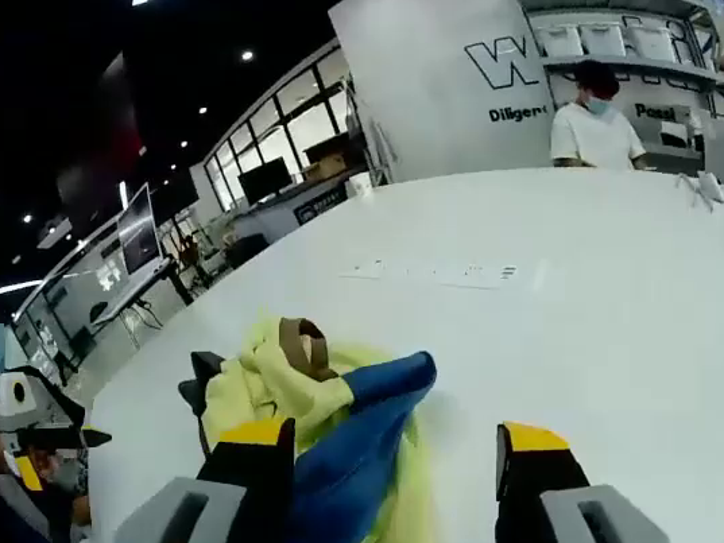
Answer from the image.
Nearer to camera: the spot at pixel (356, 78), or the spot at pixel (360, 280)?
The spot at pixel (360, 280)
Nearer to camera: the spot at pixel (592, 293), or the spot at pixel (565, 147)?
The spot at pixel (592, 293)
Nearer to camera: the spot at pixel (421, 170), or the spot at pixel (561, 340)?
The spot at pixel (561, 340)
Give the depth of the spot at pixel (294, 218) relative to the camera.
224.3 cm
Please determine how far apart the spot at pixel (421, 170) and the spot at pixel (294, 218) are.
127.7 cm
How far do you reckon the spot at pixel (561, 340) is from the spot at pixel (565, 147)?
124.9 cm
I want to know how far the spot at pixel (360, 280) is from the spot at pixel (356, 78).
270.8 cm
